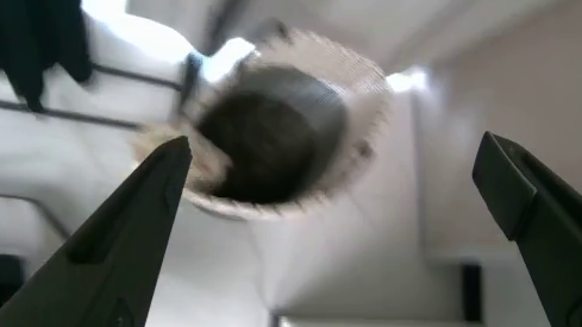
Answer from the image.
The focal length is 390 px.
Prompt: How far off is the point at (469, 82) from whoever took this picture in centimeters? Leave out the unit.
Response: 128.1

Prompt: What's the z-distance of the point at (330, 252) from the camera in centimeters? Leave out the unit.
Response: 120.6

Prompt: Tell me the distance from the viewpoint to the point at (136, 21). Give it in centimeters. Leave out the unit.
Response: 105.5

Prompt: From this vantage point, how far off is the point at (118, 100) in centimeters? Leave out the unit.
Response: 101.1

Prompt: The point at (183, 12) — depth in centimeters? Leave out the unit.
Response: 105.6

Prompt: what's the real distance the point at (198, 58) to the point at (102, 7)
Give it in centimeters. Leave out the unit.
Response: 27.6

